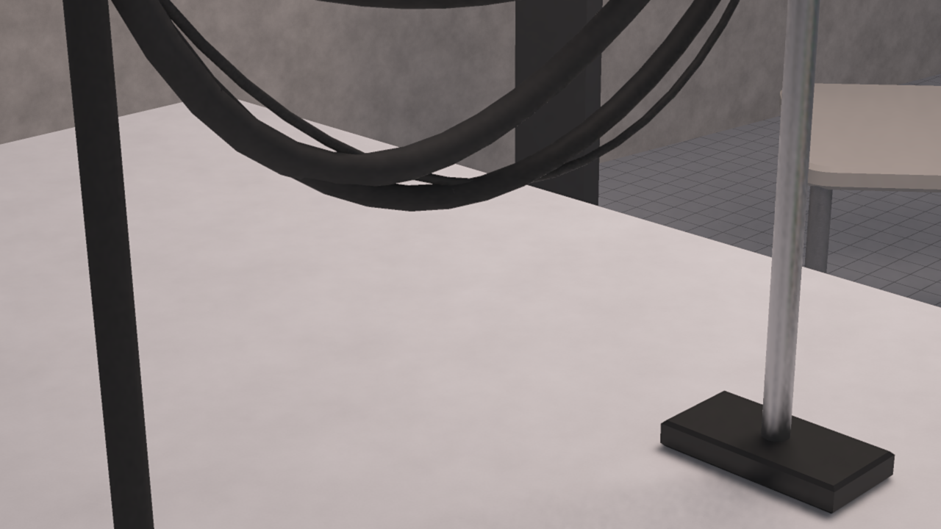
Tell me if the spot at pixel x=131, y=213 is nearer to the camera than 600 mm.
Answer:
no
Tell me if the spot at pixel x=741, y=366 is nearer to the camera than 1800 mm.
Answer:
yes
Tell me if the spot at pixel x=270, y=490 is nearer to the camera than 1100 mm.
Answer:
yes
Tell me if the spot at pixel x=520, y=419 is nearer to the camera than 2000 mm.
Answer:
yes
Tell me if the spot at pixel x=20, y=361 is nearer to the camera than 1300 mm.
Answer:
yes
